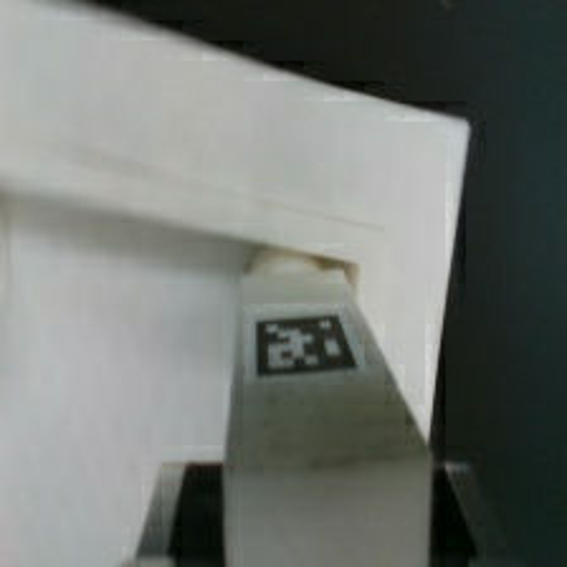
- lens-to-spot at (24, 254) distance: 14.0 cm
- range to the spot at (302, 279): 11.8 cm
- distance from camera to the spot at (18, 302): 14.2 cm
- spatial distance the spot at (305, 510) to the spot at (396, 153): 7.2 cm
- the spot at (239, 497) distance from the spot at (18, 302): 12.1 cm
